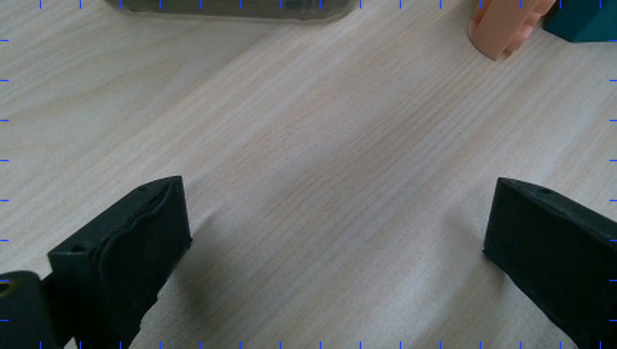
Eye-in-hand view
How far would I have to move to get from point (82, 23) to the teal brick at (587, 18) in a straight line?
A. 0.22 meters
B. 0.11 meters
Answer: A
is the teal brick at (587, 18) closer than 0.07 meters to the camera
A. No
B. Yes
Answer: A
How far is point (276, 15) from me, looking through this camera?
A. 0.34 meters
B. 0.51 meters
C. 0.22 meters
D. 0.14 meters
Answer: D
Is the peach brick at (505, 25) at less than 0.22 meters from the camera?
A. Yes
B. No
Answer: A
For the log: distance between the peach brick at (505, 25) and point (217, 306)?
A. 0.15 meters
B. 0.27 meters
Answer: A
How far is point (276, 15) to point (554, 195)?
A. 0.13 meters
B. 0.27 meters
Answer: A
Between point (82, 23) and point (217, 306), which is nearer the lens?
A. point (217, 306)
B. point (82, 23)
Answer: A
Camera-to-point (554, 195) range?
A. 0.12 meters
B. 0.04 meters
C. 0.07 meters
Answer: C
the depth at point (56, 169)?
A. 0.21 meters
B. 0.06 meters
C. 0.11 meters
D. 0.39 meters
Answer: C
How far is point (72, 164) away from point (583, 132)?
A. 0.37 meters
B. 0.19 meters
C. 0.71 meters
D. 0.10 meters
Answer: B
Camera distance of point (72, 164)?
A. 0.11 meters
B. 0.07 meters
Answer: A
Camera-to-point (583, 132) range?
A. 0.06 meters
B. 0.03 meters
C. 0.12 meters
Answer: C
